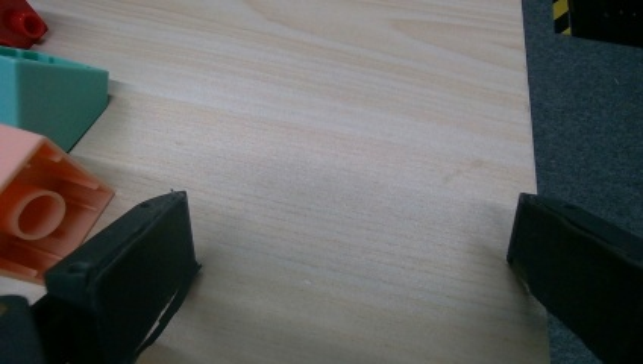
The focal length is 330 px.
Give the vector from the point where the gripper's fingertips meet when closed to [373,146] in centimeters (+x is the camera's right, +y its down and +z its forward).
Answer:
(1.0, -2.1, 0.4)

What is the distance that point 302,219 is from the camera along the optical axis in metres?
0.10

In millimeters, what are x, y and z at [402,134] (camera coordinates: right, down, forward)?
(30, -18, 119)

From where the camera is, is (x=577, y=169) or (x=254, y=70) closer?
(x=254, y=70)

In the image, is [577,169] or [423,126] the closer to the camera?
[423,126]

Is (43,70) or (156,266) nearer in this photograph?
(156,266)

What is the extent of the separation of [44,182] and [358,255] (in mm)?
91

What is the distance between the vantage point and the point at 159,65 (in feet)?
0.44

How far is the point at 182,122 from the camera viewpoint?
0.396 ft

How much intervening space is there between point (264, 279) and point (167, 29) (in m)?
0.12

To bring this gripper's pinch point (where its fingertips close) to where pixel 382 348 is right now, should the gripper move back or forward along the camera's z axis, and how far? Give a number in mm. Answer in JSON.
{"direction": "back", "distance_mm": 25}

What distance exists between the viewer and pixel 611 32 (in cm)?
105.2

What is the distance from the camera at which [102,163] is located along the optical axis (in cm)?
11.2

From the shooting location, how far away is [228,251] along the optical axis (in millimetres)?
99

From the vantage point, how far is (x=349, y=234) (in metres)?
0.10

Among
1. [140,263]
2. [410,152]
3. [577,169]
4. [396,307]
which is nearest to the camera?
[140,263]

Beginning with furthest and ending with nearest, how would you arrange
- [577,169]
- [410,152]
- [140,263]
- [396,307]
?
[577,169], [410,152], [396,307], [140,263]

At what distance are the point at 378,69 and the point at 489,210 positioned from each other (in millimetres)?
69

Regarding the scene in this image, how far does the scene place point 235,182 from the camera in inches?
4.30

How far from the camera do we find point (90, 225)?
0.329ft

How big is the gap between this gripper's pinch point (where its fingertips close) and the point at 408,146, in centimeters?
3.1

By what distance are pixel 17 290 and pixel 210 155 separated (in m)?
0.07

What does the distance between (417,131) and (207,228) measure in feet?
0.26

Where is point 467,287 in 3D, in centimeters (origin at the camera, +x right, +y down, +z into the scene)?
(4.3, 3.0, 9.5)

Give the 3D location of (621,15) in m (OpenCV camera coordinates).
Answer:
(0.993, -0.551, 1.083)

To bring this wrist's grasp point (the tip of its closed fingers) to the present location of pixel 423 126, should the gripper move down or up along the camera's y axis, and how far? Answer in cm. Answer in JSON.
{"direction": "up", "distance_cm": 2.9}
